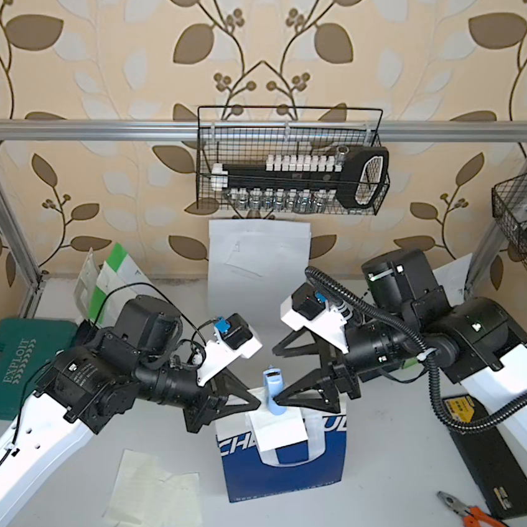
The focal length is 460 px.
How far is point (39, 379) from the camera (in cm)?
46.8
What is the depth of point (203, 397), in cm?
54.9
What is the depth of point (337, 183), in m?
0.858
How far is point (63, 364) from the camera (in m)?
0.475
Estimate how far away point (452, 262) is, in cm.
88.5
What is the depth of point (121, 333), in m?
0.509
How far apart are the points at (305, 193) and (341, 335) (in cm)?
40.8
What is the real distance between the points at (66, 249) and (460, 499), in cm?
106.4
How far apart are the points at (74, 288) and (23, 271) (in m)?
0.478
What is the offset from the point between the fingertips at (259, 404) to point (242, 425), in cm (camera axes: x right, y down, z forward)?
-2.1, 3.1, 1.6
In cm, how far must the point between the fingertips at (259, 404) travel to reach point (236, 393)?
5.7
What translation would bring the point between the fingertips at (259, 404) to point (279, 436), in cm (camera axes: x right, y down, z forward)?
3.0, 5.0, 2.7
